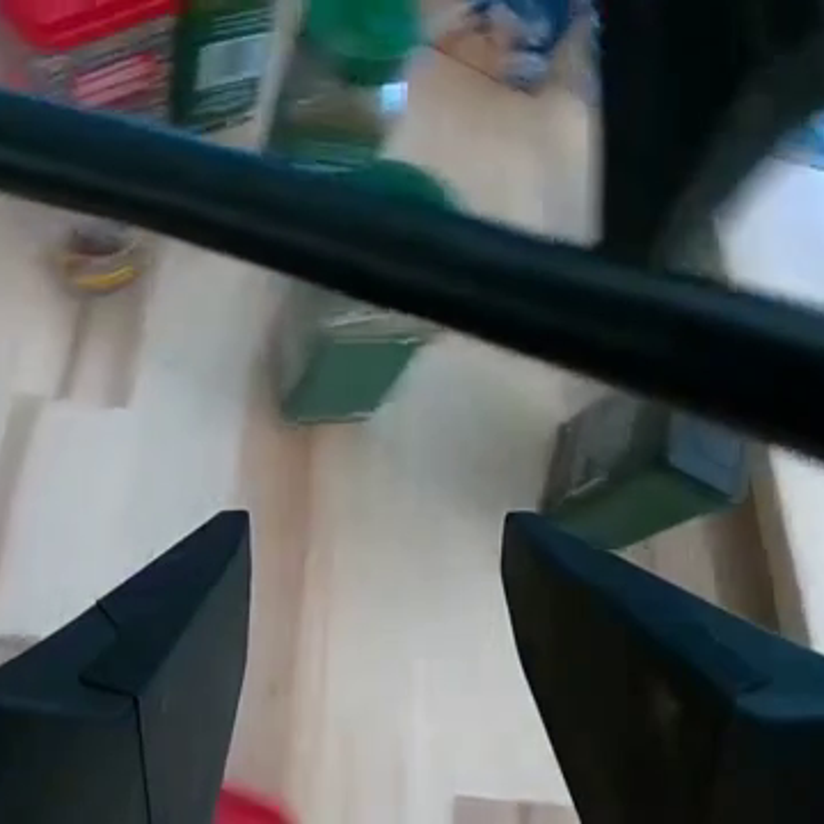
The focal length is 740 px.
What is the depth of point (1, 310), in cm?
29.3
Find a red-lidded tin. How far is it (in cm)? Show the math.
Pixel: (85, 46)
Opposite edges: (1, 60), (170, 60)
Apparent size = 170 - 1 = 169 px
Real size ≈ 6.5 cm
Distance = focal length · real size / apparent size = 740 · 6.5 / 169 = 28.5 cm
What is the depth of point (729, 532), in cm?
32.5
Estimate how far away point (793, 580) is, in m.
0.272
